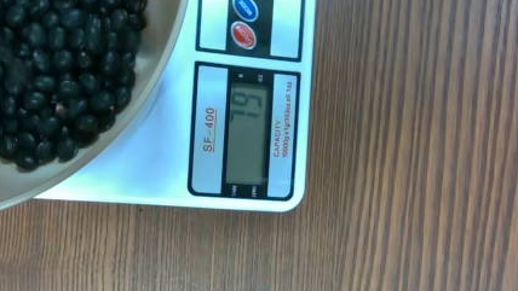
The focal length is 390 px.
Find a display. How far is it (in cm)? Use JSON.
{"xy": [245, 173], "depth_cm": 20.3}
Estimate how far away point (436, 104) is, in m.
0.222
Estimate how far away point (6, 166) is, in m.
0.173
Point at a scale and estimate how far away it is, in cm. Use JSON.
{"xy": [212, 155], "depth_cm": 20.0}
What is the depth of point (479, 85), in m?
0.223
